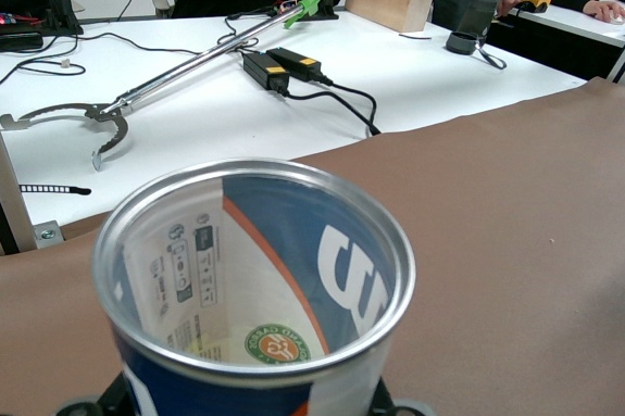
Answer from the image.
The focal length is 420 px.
1. For the gripper to line up with the can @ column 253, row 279, what vertical move in the gripper frame is needed? Roughly is fine. Use a full sentence.
In the end effector frame, the vertical misalignment between the approach axis and the can is 4 centimetres up.
